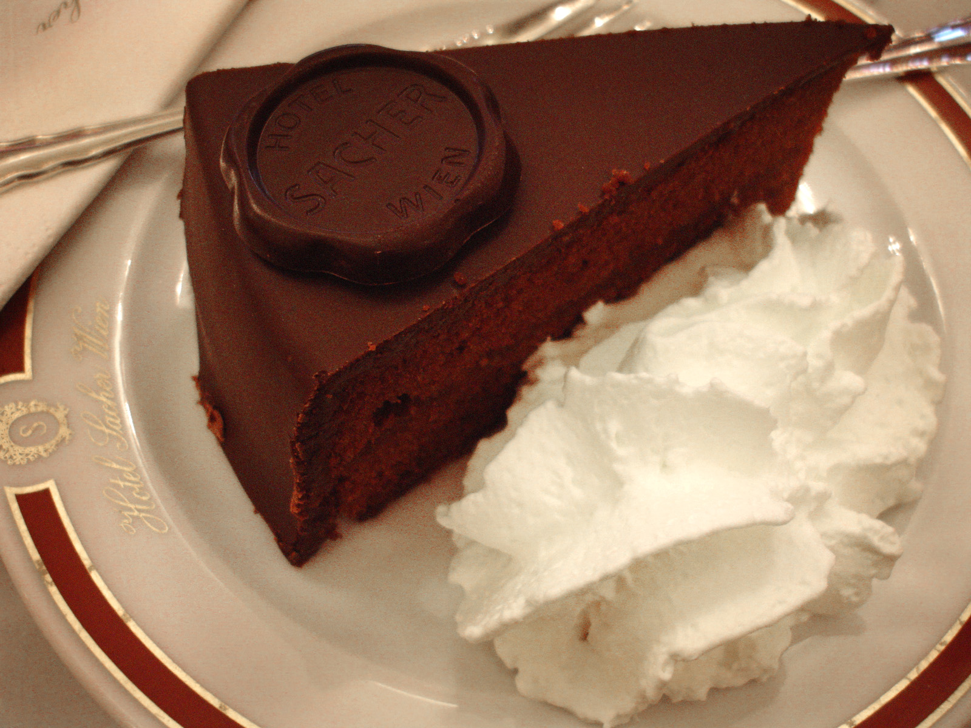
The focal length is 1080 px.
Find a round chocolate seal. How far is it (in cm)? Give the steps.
Location: (367, 165)
Edge pixels: (227, 182), (510, 145)
Apparent size = √((510 − 227)² + (182 − 145)²) = 285 px
Actual size ≈ 3.8 cm
Depth = focal length × actual size / apparent size = 1080 × 3.8 / 285 = 14.4 cm
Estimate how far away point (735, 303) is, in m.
0.158
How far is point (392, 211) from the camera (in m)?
0.142
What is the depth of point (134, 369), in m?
0.166
